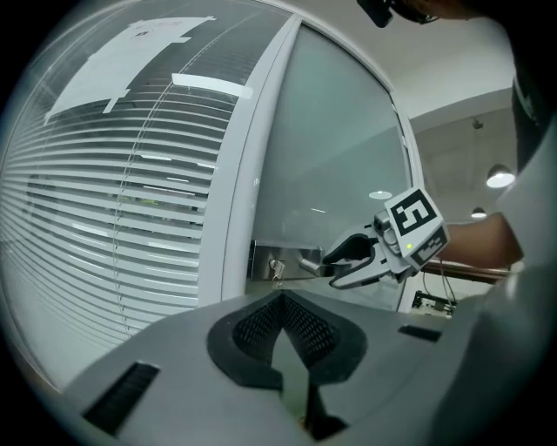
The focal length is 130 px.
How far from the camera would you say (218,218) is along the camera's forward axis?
6.31 inches

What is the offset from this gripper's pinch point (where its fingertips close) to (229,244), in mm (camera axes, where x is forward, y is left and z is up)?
(59, 75, 25)

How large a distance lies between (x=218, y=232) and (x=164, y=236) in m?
0.075

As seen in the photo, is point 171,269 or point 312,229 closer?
point 171,269

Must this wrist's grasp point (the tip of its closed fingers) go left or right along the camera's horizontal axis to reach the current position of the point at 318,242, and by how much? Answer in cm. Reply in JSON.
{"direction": "right", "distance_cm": 7.9}

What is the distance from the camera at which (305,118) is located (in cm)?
26.1

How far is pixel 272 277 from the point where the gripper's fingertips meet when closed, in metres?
0.137

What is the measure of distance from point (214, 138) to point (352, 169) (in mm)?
345

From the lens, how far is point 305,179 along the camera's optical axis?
26.5 centimetres

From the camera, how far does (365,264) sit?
0.174m

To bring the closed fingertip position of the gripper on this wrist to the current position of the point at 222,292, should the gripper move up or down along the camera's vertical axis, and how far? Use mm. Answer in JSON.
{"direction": "down", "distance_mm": 45}

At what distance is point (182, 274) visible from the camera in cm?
15.1

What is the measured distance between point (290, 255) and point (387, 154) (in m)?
0.616

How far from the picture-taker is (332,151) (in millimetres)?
297

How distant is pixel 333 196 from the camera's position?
0.988ft

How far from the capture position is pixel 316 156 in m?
0.276

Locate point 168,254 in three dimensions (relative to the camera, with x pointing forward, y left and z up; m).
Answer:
(0.144, 0.150, -0.042)

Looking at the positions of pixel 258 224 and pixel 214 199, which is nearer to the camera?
pixel 214 199

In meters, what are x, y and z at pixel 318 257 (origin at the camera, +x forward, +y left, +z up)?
(0.280, -0.087, -0.076)

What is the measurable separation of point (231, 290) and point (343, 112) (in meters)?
0.539

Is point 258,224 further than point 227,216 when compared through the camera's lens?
Yes

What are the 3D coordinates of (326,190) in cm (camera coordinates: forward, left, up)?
(29.1, -11.0, 7.7)

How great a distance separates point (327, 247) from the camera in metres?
0.301

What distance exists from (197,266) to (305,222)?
0.210 metres

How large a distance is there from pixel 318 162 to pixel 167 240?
1.043ft

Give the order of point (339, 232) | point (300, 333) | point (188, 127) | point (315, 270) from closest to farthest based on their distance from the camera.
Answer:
point (300, 333) → point (188, 127) → point (315, 270) → point (339, 232)

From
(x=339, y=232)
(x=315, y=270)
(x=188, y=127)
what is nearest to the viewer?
(x=188, y=127)
